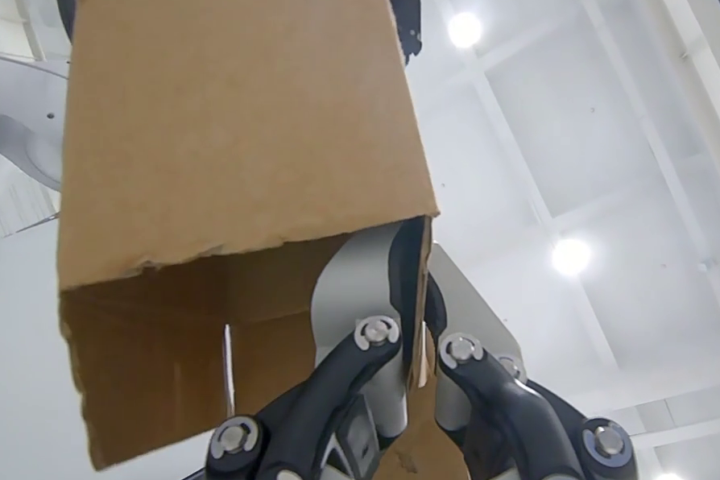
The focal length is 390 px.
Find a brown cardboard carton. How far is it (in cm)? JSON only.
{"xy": [240, 113], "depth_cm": 9.7}
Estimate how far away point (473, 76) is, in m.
4.774
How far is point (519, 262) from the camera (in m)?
5.003
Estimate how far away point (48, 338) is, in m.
0.252
